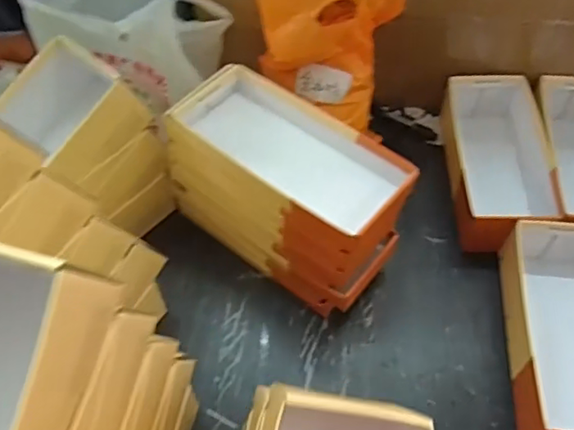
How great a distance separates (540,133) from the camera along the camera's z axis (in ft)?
2.790

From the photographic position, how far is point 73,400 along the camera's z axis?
1.092 ft

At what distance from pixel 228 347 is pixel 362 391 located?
187mm

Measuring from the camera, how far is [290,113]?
29.23 inches

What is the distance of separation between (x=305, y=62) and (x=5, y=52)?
2.088 ft

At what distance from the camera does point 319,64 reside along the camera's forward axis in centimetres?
82.9

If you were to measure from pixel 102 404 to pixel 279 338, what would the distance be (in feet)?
1.363

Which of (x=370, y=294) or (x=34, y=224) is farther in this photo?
(x=370, y=294)

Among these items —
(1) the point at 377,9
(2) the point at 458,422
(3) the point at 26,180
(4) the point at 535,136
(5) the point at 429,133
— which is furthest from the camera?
(5) the point at 429,133

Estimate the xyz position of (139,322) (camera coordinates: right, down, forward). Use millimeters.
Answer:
(-110, 80, 420)

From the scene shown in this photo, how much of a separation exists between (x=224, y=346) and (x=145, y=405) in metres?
0.290

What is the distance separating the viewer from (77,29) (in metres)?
0.723

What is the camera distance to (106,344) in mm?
366

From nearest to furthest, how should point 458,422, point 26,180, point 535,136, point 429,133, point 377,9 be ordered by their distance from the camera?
1. point 26,180
2. point 458,422
3. point 377,9
4. point 535,136
5. point 429,133

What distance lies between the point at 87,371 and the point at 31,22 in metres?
0.557

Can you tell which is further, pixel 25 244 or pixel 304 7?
pixel 304 7

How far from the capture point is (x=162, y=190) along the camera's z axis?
0.829 meters

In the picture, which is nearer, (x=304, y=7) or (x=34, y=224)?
(x=34, y=224)

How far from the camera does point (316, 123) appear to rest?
726mm

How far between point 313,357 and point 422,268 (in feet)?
0.692

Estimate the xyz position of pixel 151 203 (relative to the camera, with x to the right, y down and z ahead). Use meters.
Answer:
(-0.201, -0.016, 0.838)

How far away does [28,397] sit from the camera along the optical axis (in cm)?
27.5

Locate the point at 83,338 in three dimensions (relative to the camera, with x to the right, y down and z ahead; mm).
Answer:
(-119, 72, 329)
